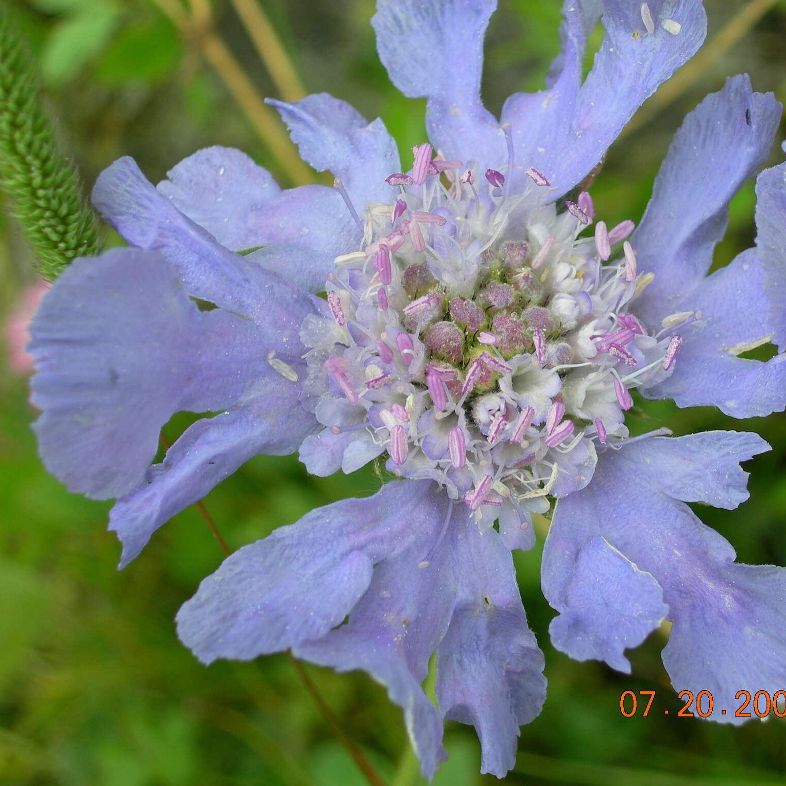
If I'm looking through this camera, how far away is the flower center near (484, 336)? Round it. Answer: Approx. 9cm
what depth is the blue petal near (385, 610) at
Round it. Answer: Approx. 9cm
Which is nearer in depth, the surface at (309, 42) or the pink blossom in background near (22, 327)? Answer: The pink blossom in background near (22, 327)
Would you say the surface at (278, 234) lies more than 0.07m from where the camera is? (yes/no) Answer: Yes
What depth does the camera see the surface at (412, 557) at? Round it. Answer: Approx. 9cm
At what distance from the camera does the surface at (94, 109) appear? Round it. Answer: Approx. 16cm
